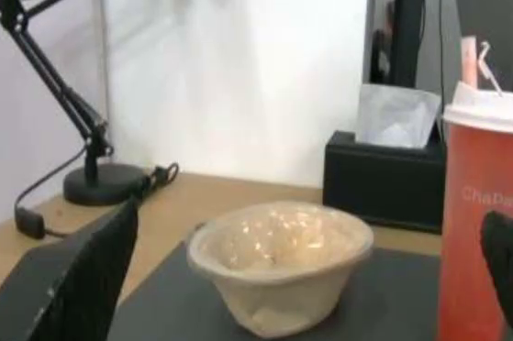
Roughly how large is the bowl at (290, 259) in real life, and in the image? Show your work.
Actual size: about 13.5 cm
Endpoints: (247, 208), (332, 309)
Size in pixels = sqrt((332 - 247)^2 + (309 - 208)^2) = 132 px
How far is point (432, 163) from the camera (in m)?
0.677
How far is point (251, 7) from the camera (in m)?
0.854
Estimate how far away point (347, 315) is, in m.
0.481
